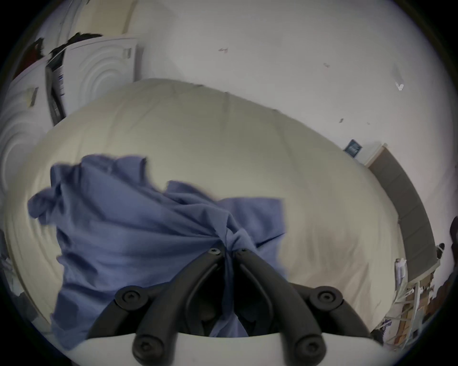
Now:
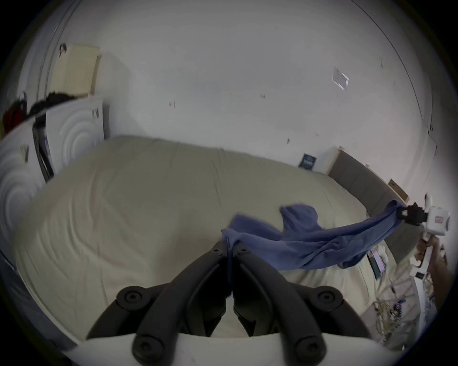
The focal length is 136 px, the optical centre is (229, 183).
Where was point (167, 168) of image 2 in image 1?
[221, 111]
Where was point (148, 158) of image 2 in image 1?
[194, 99]
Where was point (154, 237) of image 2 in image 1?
[219, 203]
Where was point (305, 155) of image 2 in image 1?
[352, 141]
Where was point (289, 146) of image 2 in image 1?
[340, 126]
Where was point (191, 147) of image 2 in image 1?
[243, 99]
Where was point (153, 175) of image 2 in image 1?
[204, 115]
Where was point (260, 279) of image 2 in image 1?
on the gripper
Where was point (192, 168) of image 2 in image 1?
[252, 118]
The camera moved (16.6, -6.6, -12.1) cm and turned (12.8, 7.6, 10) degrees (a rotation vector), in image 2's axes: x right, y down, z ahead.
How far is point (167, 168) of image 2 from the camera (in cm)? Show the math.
Same point in image 1: (221, 111)
Lens distortion: too large to triangulate
Depth by eye ≈ 58.7 cm
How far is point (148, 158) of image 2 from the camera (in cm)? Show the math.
Same point in image 1: (194, 99)
Lens distortion: too large to triangulate
Depth by eye ≈ 61.2 cm
